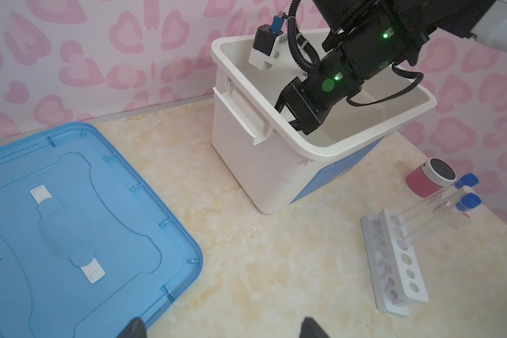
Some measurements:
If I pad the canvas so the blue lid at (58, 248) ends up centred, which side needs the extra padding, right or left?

left

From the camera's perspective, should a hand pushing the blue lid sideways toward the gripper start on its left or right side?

left

